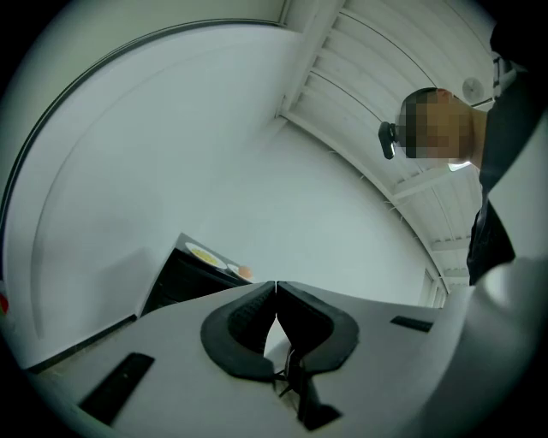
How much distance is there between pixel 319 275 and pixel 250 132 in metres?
1.572

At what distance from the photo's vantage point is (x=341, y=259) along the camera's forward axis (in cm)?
125.2

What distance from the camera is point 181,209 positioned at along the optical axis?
2.769ft

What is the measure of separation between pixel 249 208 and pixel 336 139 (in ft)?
4.602

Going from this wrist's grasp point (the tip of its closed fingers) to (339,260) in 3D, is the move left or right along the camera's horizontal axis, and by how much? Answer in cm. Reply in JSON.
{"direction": "right", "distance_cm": 66.6}

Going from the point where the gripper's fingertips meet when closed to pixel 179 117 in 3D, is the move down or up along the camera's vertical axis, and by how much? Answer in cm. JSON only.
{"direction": "up", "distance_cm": 50.7}

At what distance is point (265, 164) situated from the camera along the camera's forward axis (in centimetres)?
126.4

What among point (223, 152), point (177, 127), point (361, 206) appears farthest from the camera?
point (361, 206)

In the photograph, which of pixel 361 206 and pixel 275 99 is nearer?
pixel 275 99

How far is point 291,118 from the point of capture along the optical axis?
55.03 inches

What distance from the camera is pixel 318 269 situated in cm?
117.0

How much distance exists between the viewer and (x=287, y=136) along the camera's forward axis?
142.0cm

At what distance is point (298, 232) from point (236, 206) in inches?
24.07

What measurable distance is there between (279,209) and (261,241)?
34.5 centimetres

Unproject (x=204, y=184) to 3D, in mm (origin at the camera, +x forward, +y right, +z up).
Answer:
(963, -585, 276)

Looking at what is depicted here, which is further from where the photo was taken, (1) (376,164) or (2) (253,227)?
(1) (376,164)

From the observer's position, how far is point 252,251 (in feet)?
3.484

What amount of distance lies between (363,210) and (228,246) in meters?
1.631

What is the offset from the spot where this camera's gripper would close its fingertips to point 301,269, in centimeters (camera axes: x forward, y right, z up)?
(102.2, 23.4, -42.0)

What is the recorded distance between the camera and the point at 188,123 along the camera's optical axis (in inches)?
19.04

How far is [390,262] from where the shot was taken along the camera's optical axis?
1439 mm

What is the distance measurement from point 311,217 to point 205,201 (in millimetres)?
997

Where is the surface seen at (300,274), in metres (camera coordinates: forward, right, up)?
(1.120, 0.234, -0.519)

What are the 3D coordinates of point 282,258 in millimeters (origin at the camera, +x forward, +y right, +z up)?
(1112, 66, -363)

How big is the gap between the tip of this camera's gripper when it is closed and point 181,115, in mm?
740

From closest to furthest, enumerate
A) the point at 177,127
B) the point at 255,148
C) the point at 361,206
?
the point at 177,127 → the point at 255,148 → the point at 361,206

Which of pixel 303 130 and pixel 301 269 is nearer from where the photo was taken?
pixel 301 269
